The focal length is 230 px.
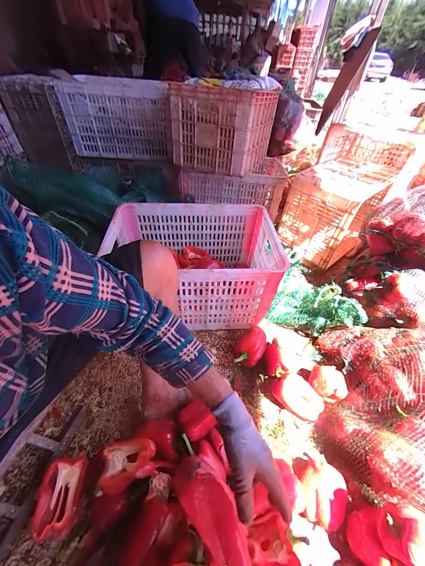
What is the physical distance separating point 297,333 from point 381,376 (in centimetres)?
27.0

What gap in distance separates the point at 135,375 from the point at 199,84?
102.3 cm

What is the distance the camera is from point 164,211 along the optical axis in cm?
82.0

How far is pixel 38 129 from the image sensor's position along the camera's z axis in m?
1.43

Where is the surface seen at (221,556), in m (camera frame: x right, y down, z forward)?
(0.012, 0.350, 0.288)

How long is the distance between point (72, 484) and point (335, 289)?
882mm

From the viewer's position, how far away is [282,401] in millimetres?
601

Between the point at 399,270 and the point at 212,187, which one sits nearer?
the point at 399,270

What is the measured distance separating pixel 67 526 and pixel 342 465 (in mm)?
574

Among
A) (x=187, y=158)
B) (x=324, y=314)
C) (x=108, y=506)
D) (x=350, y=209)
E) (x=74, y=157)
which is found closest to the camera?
(x=108, y=506)

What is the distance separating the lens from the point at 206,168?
986 mm

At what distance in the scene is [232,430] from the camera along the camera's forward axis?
1.038 ft

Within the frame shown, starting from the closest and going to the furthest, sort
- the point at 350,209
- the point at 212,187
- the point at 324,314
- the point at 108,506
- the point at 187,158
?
1. the point at 108,506
2. the point at 324,314
3. the point at 350,209
4. the point at 187,158
5. the point at 212,187

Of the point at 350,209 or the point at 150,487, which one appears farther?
the point at 350,209

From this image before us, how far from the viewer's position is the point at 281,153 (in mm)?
1581

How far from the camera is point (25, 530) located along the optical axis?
44.7 cm

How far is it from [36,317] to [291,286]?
0.81m

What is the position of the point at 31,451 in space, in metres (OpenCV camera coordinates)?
(-0.429, 0.401, 0.538)

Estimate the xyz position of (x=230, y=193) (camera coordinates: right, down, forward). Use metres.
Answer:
(0.086, -0.433, 1.115)

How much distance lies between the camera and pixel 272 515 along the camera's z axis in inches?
16.51

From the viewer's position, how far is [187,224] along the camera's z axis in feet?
2.82

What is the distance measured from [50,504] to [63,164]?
1802mm

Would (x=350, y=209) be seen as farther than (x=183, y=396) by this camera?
Yes
